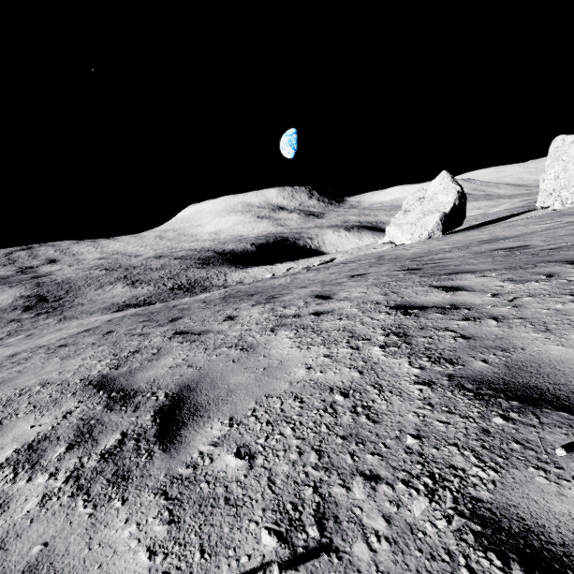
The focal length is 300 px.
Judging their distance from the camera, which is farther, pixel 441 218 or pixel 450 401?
pixel 441 218

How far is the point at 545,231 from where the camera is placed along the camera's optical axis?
30.6ft

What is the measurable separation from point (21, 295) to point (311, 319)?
295ft

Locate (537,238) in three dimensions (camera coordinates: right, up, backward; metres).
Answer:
(7.09, 1.36, -8.53)

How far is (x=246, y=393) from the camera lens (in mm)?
2556

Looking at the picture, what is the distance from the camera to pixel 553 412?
1664 millimetres

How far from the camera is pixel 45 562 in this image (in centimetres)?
134

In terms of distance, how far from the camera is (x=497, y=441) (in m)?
1.54

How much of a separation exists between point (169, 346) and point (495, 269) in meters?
5.64

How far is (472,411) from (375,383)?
26.4 inches

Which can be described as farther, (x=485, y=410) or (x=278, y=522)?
(x=485, y=410)

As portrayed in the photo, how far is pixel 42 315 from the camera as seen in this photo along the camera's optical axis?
49.4 m

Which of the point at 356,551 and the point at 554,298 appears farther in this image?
the point at 554,298

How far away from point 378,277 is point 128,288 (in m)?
71.5

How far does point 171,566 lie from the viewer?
47.3 inches

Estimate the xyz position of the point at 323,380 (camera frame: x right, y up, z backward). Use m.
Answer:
(0.30, -0.79, -2.50)

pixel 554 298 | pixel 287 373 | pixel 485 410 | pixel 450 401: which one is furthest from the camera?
pixel 554 298

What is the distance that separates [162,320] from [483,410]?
7999 millimetres

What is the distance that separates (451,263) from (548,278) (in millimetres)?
3406

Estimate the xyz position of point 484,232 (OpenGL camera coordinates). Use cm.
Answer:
(981, 267, -1498)

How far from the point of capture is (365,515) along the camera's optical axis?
1.27m

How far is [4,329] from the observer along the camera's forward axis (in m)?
41.5

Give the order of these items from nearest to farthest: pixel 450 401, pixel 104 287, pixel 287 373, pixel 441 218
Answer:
pixel 450 401 < pixel 287 373 < pixel 441 218 < pixel 104 287
